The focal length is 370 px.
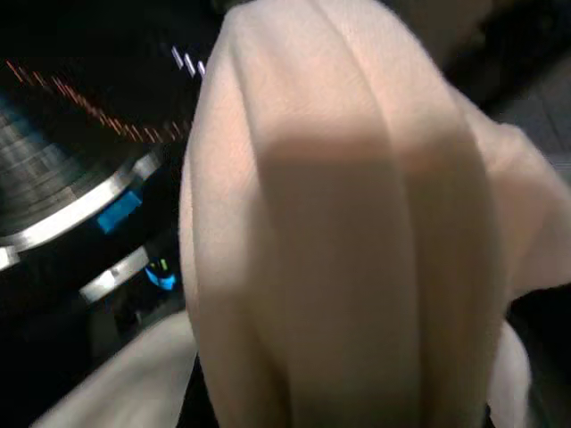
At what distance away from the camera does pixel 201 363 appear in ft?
0.213

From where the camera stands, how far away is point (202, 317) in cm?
6.2

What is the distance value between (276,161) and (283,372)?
33 mm

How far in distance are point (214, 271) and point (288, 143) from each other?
23 millimetres

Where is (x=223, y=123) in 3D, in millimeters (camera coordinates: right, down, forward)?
(-11, -16, 62)

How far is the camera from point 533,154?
0.081 meters

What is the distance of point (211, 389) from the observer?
0.209ft

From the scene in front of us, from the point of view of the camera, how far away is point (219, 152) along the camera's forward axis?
6.1cm

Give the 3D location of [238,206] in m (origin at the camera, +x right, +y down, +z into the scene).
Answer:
(-0.008, -0.001, 0.058)

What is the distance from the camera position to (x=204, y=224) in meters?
0.059

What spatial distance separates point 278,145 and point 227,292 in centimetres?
2.5

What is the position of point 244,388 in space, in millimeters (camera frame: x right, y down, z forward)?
(-7, 29, 61)

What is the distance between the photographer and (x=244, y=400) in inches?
2.41

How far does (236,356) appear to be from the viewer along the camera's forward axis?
6.1 centimetres

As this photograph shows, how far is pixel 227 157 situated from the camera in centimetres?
6.0
